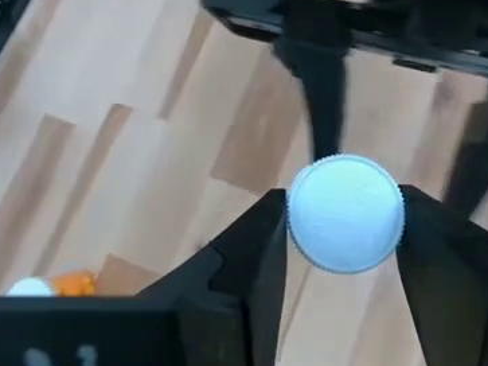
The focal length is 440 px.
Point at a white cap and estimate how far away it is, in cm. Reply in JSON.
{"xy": [347, 209], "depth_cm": 8.9}
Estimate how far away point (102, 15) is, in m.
0.339
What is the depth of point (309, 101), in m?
0.174
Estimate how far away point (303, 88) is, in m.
0.172
